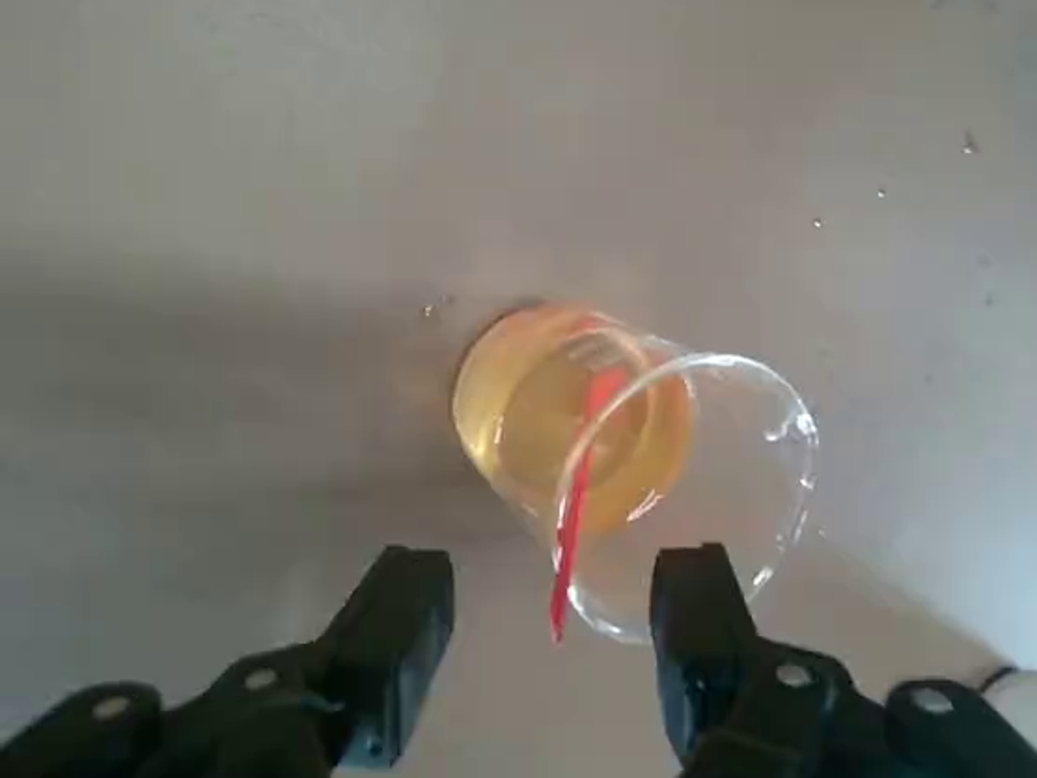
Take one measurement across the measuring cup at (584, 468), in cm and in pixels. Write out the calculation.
Real size ≈ 11.2 cm
Endpoints: (456, 429), (798, 534)
Apparent size = √((798 - 456)² + (534 - 429)²) = 358 px
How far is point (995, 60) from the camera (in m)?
0.323
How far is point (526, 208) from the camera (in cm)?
24.1
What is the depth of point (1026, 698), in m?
0.428
